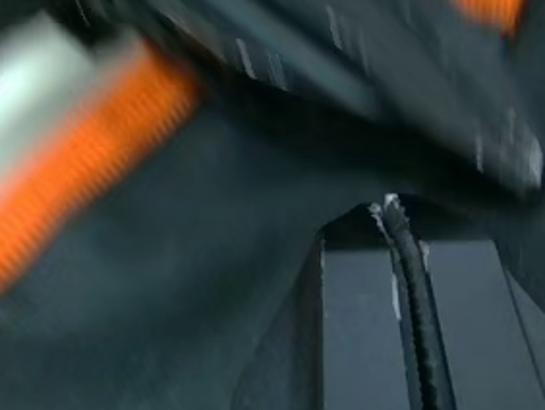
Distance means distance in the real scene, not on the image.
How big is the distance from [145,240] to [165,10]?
0.034 m

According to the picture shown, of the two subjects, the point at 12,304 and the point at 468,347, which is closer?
the point at 468,347

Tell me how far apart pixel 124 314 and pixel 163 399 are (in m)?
0.013

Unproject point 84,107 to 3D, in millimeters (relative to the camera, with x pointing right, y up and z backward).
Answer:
(-32, 17, -131)

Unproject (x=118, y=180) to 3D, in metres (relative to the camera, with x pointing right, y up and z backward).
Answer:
(-0.025, 0.004, -0.123)

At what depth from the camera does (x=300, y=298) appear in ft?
0.251

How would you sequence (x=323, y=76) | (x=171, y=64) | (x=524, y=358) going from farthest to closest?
(x=171, y=64), (x=323, y=76), (x=524, y=358)

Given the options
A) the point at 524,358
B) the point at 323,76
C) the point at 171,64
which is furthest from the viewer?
the point at 171,64

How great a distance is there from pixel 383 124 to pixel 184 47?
0.035 m

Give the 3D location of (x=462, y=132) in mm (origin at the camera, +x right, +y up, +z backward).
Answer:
(25, 9, -98)

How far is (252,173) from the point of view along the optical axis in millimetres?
118

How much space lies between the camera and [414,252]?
77mm

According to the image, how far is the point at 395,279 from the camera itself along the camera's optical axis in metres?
0.073

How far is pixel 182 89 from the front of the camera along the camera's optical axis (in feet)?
0.419

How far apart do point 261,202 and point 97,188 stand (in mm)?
28

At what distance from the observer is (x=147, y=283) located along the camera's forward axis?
0.108 meters

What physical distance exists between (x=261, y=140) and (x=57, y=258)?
0.036 metres

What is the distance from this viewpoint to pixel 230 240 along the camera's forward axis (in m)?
0.110

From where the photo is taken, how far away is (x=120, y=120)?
0.420ft

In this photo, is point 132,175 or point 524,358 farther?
point 132,175

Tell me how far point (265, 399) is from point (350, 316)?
0.010m

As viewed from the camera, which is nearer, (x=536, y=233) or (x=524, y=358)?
(x=524, y=358)

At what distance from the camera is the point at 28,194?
0.123 meters
